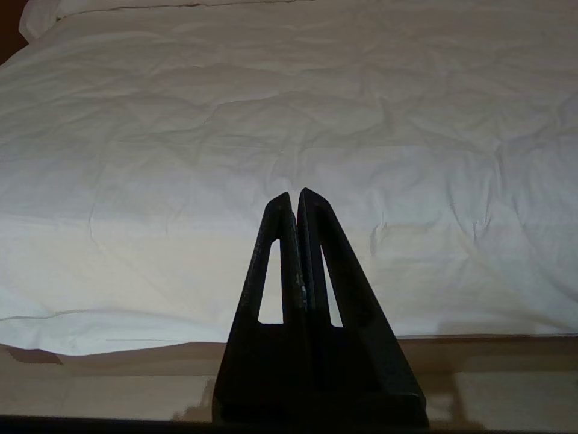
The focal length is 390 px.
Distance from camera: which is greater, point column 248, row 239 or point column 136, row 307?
Point column 136, row 307.

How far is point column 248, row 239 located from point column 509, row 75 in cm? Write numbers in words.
Sixty-four centimetres.

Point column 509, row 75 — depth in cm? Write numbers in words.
Seventy-nine centimetres.

